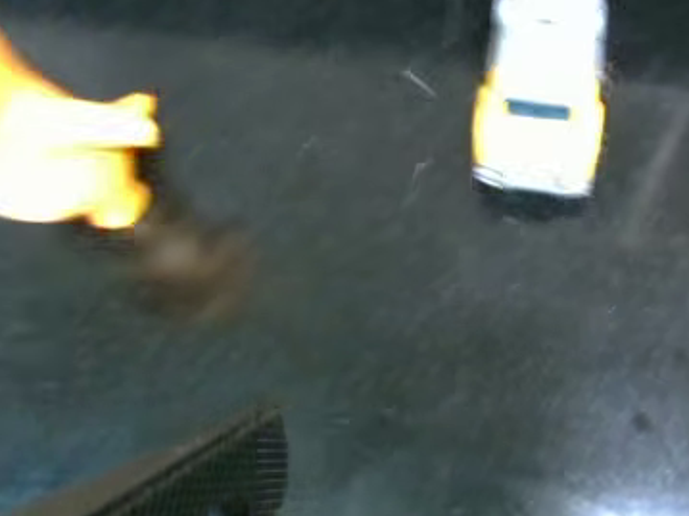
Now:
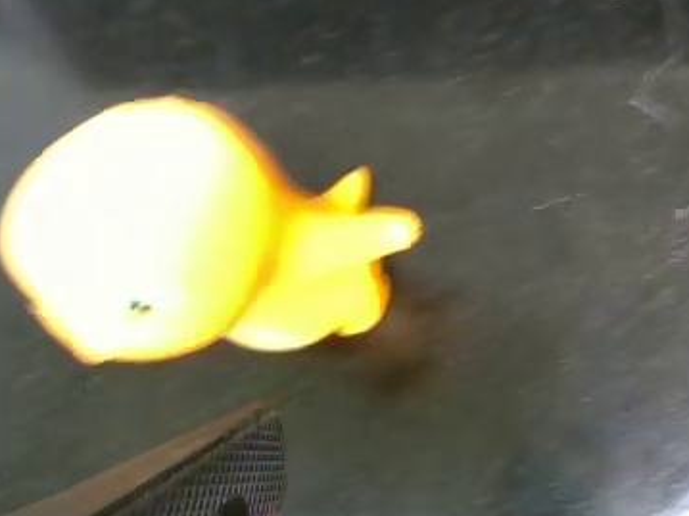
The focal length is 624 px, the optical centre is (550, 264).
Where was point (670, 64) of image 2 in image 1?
[443, 46]
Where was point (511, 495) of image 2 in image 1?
[215, 382]
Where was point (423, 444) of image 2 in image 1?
[147, 331]
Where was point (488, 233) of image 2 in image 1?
[253, 162]
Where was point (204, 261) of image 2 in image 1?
out of view
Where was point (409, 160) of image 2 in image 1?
[200, 94]
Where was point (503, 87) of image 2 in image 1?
[297, 46]
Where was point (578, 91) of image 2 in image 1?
[360, 58]
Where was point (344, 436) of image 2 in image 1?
[76, 317]
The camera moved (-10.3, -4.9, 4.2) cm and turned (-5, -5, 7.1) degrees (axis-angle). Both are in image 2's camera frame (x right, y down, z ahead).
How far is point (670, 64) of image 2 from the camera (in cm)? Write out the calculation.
Match in image 1: (443, 46)
Lens distortion: small
Without the rotation = (443, 46) rotated by (5, 5, -7.1) degrees = (466, -2)
Disparity in x = 466 - 670 = -204 px
Pixels from centre = 466 - 550 = -84 px
Depth = (focal length * move right - pixels from centre * move ahead) / disparity = (624 * (-10.3) - (-84) * 4.2) / (-204) = (-6427.2 - (-352.8)) / (-204) = -6074.4 / (-204) = 29.8 cm
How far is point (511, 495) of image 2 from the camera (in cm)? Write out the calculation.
Match in image 1: (215, 382)
Lens distortion: small
Without the rotation = (215, 382) rotated by (5, 5, -7.1) degrees = (299, 358)
Disparity in x = 299 - 511 = -212 px
Pixels from centre = 299 - 550 = -251 px
Depth = (focal length * move right - pixels from centre * move ahead) / disparity = (624 * (-10.3) - (-251) * 4.2) / (-212) = (-6427.2 - (-1054.2)) / (-212) = -5373 / (-212) = 25.3 cm
